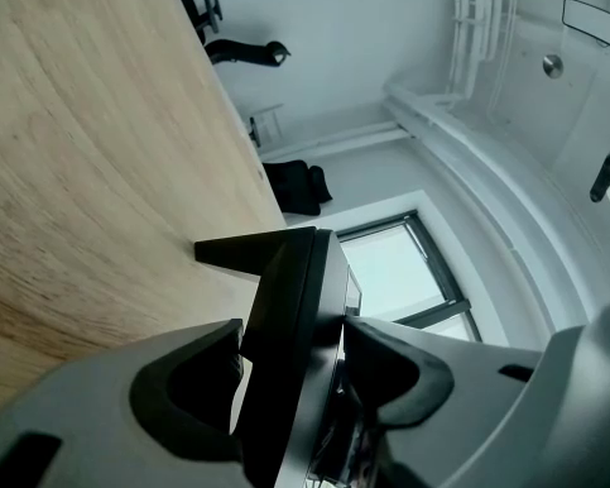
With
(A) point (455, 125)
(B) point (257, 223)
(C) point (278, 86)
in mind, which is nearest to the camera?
(B) point (257, 223)

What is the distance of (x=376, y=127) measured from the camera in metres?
1.704

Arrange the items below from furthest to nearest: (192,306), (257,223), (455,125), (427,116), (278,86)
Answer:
(278,86) → (427,116) → (455,125) → (257,223) → (192,306)

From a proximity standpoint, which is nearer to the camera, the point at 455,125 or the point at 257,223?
the point at 257,223

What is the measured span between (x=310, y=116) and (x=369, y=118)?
0.725 meters

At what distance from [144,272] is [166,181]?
67mm

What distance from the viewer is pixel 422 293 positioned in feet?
4.655

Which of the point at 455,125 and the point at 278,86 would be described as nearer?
the point at 455,125

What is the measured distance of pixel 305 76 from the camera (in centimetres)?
143.4

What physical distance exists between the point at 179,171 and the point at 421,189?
1823 millimetres

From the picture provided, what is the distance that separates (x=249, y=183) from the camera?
0.316 metres

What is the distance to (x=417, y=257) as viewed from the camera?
1.577m

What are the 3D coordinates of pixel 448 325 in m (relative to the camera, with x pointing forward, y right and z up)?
(1.255, 1.102, -0.639)

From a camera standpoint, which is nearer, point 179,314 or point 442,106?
point 179,314

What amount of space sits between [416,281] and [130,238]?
1757mm

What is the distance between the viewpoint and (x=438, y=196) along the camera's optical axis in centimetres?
143.5

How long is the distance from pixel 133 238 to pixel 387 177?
187.9 centimetres

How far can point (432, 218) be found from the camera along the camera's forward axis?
1477 mm

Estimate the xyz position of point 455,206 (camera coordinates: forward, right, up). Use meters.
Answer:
(1.353, 1.240, 0.280)

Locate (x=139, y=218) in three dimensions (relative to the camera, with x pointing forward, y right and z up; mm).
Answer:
(84, -92, 13)

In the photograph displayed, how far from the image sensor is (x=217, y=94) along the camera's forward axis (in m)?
0.242

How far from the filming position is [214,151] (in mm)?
197

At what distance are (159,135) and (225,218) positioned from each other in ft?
0.343
